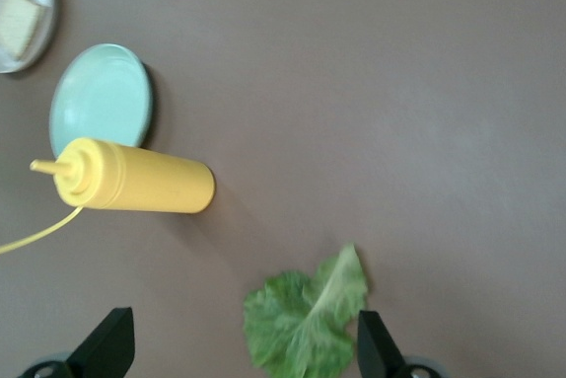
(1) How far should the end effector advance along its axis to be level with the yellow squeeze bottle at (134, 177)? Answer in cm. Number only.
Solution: 19.4
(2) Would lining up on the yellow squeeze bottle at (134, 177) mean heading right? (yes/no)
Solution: No.
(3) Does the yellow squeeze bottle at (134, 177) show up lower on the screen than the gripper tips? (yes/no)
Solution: No.
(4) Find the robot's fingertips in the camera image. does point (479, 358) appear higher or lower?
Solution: Lower.
